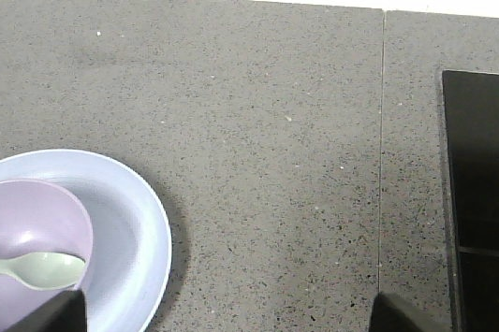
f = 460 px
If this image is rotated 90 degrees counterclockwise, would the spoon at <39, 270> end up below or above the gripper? below
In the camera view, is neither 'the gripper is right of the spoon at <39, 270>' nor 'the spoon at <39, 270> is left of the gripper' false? yes
